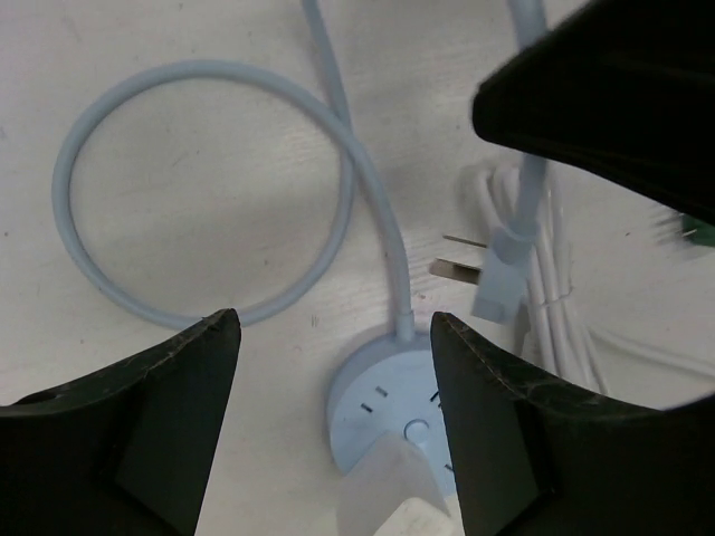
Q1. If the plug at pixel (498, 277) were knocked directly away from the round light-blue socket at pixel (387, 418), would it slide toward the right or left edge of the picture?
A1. Right

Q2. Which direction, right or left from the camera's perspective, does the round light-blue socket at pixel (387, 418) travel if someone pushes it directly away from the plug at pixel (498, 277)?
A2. Left

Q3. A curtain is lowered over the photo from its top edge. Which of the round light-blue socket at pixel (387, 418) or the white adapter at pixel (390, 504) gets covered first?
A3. The round light-blue socket

